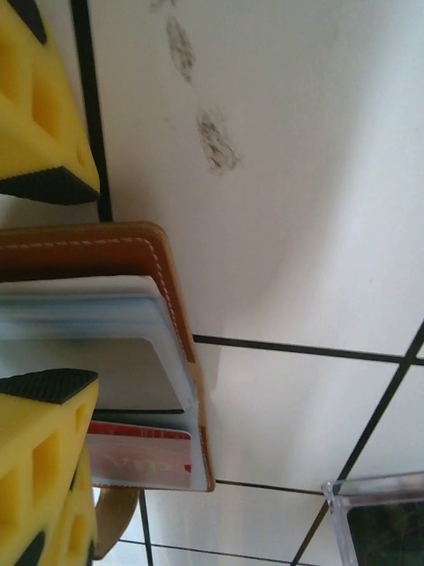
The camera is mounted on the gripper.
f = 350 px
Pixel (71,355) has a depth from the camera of 9.9 cm.
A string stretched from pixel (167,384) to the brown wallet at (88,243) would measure 5.3 cm.
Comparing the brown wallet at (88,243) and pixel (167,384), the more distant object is pixel (167,384).
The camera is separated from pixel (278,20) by 7.0 cm.
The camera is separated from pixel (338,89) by 7.5 cm.
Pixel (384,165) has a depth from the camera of 8.4 cm.
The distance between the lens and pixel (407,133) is 7.9 cm.
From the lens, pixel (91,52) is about 7.6 cm away.
